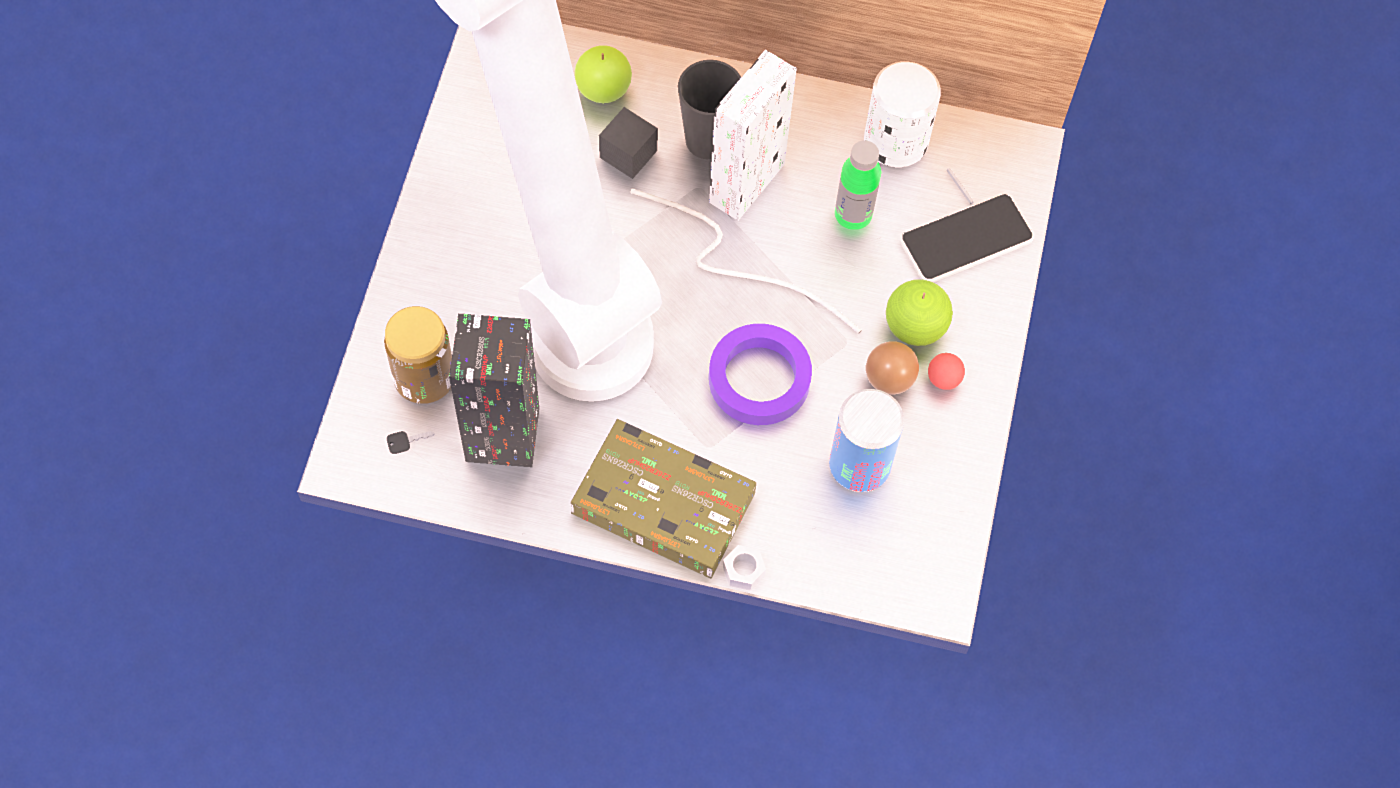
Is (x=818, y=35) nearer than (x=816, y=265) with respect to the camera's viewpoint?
No

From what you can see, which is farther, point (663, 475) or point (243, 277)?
point (243, 277)

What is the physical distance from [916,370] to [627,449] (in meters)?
0.319

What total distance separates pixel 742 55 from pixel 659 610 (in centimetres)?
77.8

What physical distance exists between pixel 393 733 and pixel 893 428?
1.009 m

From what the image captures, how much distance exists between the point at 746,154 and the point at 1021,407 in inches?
37.25

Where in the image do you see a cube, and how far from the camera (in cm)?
(628, 142), 225.3 cm

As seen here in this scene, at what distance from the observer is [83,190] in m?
3.063

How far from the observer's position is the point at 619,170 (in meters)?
2.292

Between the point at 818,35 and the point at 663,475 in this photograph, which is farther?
the point at 818,35

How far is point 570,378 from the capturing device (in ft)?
7.021

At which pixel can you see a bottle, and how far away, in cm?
(858, 186), 218.6 cm

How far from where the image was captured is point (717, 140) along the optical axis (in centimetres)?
215.3

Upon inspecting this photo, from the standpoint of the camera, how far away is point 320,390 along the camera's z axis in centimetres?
293.2

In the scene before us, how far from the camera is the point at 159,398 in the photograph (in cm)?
292.0

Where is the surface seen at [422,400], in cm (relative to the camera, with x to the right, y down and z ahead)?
(-29.4, 0.7, 214.8)

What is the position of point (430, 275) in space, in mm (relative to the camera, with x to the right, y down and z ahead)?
(-296, -130, 2228)

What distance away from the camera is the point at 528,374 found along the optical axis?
6.574 feet

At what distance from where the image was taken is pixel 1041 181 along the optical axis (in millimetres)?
2301
